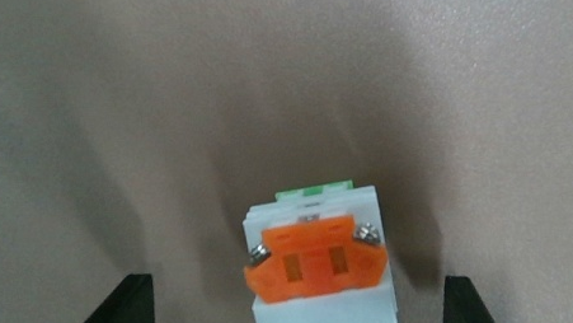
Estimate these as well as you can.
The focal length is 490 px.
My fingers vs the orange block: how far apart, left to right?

Right by 0.7 cm.

